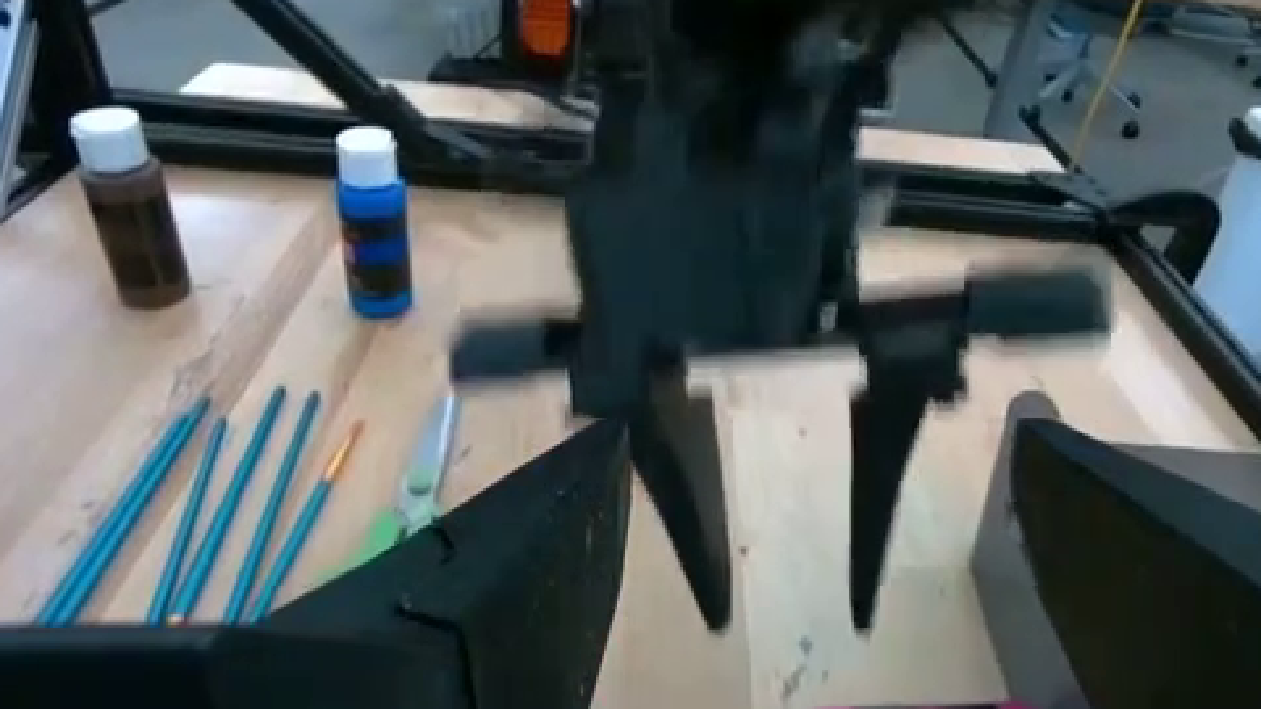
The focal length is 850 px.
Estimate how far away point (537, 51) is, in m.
2.59
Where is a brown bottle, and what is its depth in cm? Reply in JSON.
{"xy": [122, 179], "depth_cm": 40.2}
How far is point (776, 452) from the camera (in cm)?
41.3
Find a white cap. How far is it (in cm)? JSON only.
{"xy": [106, 129], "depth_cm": 39.3}
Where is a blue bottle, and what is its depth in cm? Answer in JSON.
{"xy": [369, 171], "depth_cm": 41.3}
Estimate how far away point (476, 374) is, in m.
0.25
